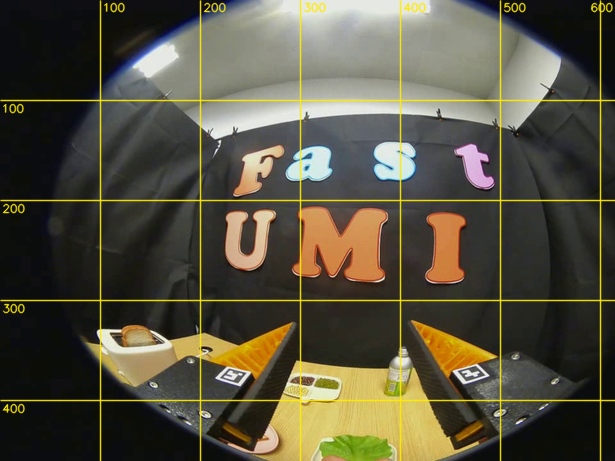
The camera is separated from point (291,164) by 109.3 cm.
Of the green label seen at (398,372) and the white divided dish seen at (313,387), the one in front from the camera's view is the green label.
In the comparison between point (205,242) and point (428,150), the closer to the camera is point (428,150).
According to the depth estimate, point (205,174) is 135.0 cm from the camera.
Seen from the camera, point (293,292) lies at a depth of 87.8 cm.
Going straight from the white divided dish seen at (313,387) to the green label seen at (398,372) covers 25.0 cm.
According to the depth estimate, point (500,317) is 51.3 cm from the camera.
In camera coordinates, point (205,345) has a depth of 67.6 cm.
